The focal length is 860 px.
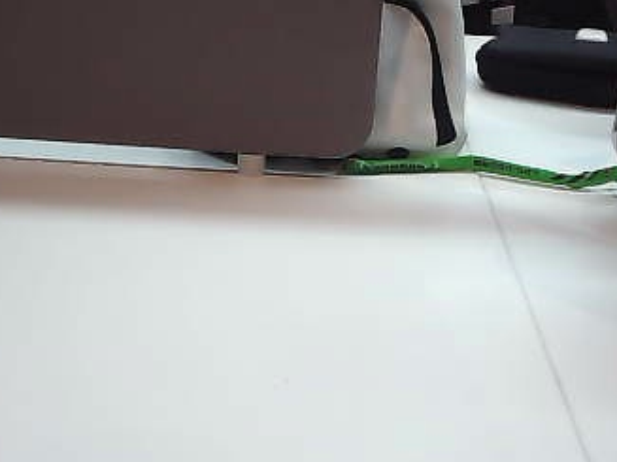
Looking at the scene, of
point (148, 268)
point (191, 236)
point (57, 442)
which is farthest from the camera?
point (191, 236)

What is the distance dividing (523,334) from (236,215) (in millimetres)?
240

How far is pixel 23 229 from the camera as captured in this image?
606 mm

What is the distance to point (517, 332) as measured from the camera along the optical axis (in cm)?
50.5

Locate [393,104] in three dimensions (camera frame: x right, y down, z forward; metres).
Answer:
(0.074, -0.111, 0.749)

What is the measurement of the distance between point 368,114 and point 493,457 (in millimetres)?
361

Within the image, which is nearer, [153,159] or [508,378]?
[508,378]

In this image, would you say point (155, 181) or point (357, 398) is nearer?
point (357, 398)

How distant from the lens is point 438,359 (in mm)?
472

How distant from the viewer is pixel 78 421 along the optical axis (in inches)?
16.04

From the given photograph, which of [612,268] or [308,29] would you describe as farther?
[308,29]

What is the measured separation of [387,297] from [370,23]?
240 millimetres

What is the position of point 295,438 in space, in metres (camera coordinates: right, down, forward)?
(-0.006, 0.097, 0.403)

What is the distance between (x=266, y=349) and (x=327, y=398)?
0.183 ft

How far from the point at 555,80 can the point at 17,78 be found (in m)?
0.607

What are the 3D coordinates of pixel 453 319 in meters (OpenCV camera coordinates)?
(0.087, 0.053, 0.516)

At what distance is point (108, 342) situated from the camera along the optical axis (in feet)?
1.552

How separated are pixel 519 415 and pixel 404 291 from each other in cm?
13.7

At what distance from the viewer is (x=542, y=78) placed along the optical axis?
100.7 cm

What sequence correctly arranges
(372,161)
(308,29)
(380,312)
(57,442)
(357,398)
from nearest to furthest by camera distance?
(57,442)
(357,398)
(380,312)
(308,29)
(372,161)

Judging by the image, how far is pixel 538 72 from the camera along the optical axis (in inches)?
39.66

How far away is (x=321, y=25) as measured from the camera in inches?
26.29

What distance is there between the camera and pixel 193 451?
39.1 centimetres
